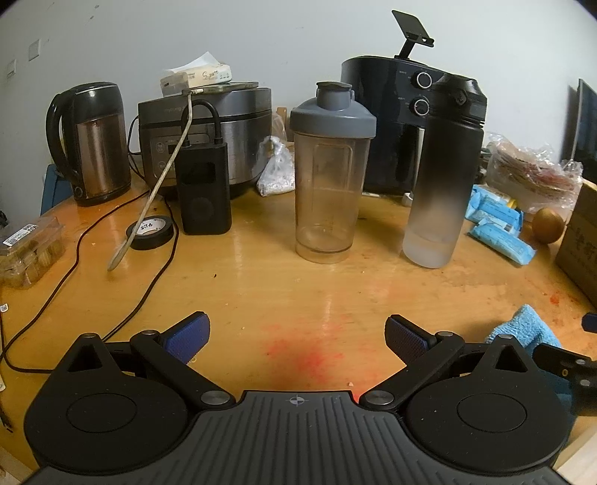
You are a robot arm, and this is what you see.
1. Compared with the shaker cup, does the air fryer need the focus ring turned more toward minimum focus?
No
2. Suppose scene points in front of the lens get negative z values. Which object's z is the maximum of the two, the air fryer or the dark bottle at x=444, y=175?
The dark bottle
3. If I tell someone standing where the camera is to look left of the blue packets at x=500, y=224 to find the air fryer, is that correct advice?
Yes
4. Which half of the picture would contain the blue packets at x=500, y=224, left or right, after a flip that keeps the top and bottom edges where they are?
Left
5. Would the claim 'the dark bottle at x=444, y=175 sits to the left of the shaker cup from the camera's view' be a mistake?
Yes
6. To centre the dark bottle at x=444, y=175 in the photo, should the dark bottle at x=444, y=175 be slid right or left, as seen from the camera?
Left
